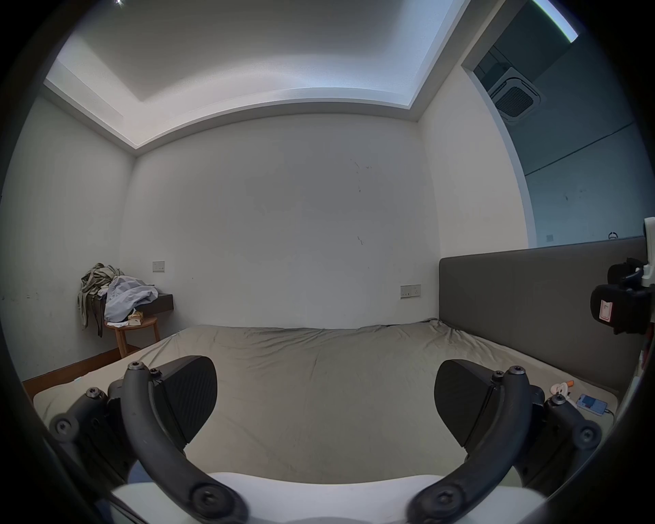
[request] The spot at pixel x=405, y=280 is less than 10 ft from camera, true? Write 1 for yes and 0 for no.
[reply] 1
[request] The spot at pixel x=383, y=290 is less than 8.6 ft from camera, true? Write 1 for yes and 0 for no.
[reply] 1
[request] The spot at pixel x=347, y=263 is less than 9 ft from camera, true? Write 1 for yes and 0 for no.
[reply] 1
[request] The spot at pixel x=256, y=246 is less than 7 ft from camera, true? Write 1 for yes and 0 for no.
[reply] 1
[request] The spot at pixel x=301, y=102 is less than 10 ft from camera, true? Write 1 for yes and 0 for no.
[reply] 1
